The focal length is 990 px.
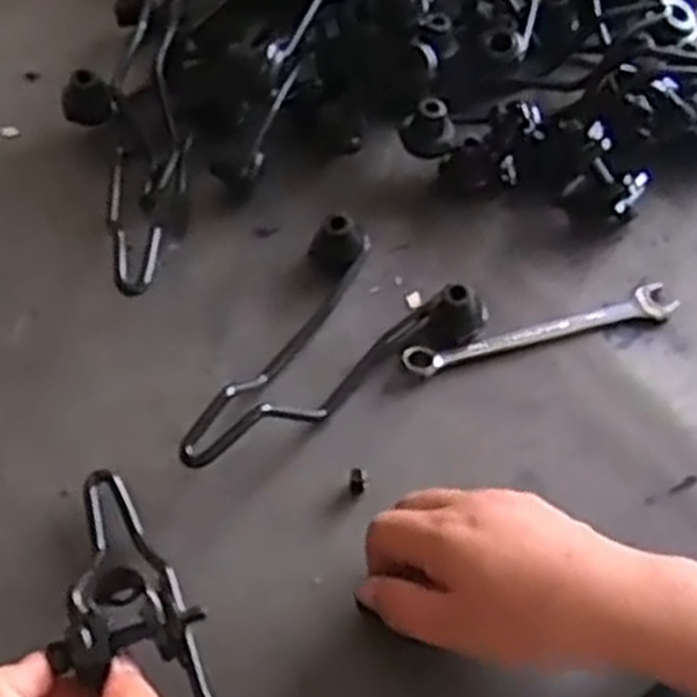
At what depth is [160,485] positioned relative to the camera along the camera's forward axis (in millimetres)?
525

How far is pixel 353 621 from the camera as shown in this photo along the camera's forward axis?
1.549 ft

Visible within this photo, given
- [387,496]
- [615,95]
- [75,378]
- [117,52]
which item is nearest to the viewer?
[387,496]

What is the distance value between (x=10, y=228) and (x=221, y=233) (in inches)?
5.24

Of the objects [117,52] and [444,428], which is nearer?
[444,428]

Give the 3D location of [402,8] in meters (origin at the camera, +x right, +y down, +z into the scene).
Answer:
(0.034, -0.209, 0.622)

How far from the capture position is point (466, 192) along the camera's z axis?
64.9 centimetres

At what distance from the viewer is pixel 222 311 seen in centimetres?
60.6

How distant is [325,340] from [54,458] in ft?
0.553

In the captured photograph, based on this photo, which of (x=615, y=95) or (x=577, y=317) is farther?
(x=615, y=95)

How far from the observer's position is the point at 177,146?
0.664 meters

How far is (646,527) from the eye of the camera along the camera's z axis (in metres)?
0.516

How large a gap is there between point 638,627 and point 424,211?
330 mm

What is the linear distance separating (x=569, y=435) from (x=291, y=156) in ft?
0.887

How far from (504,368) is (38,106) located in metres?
0.387

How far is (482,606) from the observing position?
418 millimetres

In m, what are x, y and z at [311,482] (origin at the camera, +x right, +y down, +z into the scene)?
(-0.020, 0.072, 0.527)

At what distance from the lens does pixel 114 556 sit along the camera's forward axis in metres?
0.502

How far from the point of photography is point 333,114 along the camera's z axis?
2.135ft

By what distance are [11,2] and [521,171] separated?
415mm

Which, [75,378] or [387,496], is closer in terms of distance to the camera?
[387,496]

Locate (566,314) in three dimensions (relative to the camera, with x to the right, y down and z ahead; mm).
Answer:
(132, -20, 598)

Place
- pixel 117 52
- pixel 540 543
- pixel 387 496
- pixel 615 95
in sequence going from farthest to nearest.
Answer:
pixel 117 52, pixel 615 95, pixel 387 496, pixel 540 543
